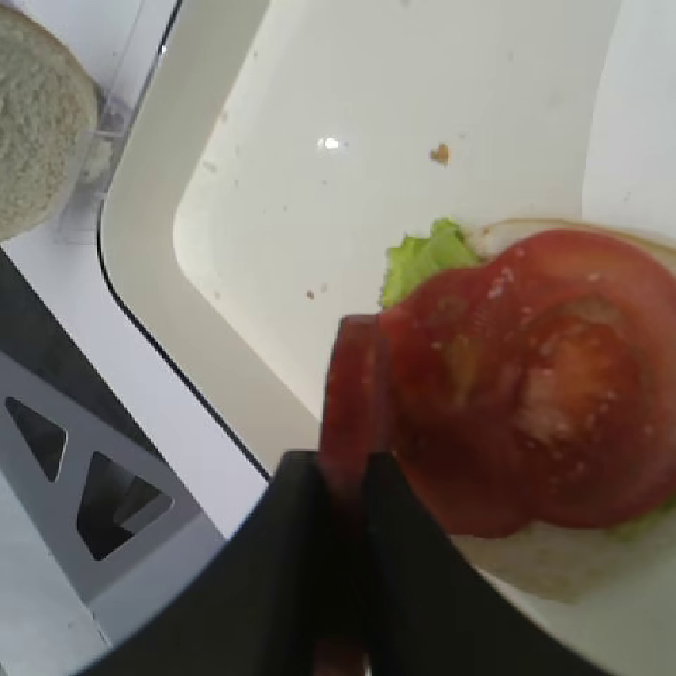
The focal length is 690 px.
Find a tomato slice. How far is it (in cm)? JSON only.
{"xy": [555, 376], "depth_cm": 14.4}
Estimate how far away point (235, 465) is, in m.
0.243
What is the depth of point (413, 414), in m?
0.169
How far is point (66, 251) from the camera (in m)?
0.284
